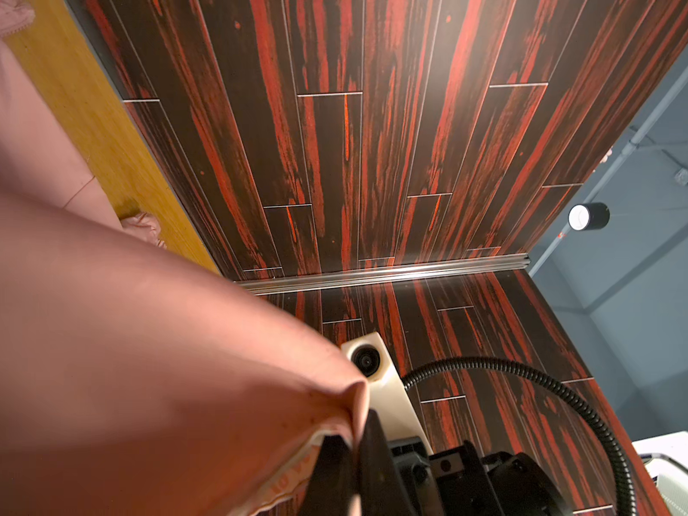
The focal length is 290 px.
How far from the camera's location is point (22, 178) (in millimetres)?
269

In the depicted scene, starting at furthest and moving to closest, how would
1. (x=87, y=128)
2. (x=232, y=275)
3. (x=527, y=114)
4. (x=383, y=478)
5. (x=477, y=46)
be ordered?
(x=232, y=275) > (x=527, y=114) > (x=477, y=46) > (x=87, y=128) > (x=383, y=478)

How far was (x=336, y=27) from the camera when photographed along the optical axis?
0.427m

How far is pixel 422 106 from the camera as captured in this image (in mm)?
524

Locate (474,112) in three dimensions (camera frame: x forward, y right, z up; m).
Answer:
(0.540, 0.247, 0.256)

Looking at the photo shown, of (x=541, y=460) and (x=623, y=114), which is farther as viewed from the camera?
(x=541, y=460)

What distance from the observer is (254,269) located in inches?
33.01

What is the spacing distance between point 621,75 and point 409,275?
0.605 m

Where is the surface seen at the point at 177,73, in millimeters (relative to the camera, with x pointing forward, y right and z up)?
(457, -255, 265)

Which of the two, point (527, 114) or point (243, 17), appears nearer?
point (243, 17)

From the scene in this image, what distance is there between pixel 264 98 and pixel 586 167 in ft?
2.353

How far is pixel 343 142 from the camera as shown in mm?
563

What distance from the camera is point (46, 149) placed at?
287 mm

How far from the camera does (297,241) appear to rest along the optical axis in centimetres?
76.6

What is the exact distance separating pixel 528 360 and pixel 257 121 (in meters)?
0.825

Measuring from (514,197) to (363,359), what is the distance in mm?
686

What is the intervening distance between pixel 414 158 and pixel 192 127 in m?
0.422

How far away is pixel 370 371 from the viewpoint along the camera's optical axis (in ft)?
0.675

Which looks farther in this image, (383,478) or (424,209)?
(424,209)

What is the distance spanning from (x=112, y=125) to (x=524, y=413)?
954 mm

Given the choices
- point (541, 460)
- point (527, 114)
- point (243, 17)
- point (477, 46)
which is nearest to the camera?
point (243, 17)

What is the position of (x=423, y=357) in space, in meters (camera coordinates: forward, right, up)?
(0.753, 0.211, -0.246)

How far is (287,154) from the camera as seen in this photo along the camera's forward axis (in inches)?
22.53
